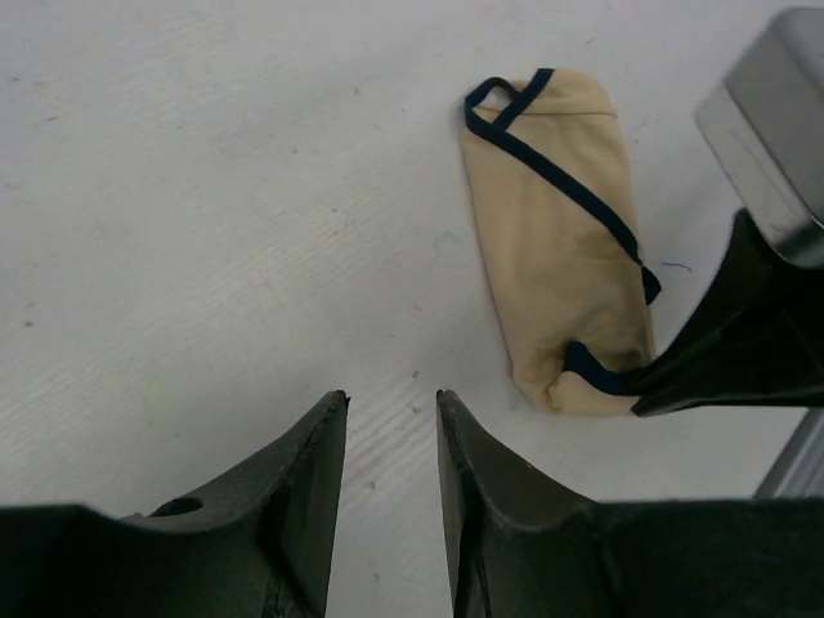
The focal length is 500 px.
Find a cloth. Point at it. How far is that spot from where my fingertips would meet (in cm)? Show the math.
Where the fingertips would meet: at (392, 396), depth ≈ 14.8 cm
Cloth: at (547, 166), depth ≈ 25.2 cm
Forward = object depth - fingertip depth = 25.2 - 14.8 = 10.4 cm
Right of the fingertips ≈ 7.2 cm
Down from the fingertips ≈ -9.8 cm
Distance = sqrt(forward^2 + right^2 + down^2) = sqrt(10.4^2 + 7.2^2 + (-9.8)^2) = 16.0 cm
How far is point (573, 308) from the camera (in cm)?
24.8
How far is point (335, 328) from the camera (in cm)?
21.0
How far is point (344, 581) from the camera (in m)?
0.197
